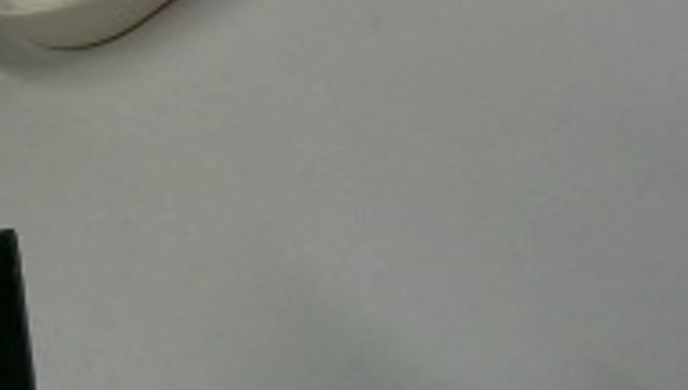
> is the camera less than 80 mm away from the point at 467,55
no
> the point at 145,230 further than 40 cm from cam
no
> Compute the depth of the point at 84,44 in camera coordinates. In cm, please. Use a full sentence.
The range from the camera to the point at 84,44 is 20 cm.
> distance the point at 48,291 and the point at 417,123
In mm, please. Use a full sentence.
The actual distance between the point at 48,291 and the point at 417,123 is close to 83 mm.
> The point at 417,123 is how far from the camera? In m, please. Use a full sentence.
The z-distance from the camera to the point at 417,123 is 0.17 m.
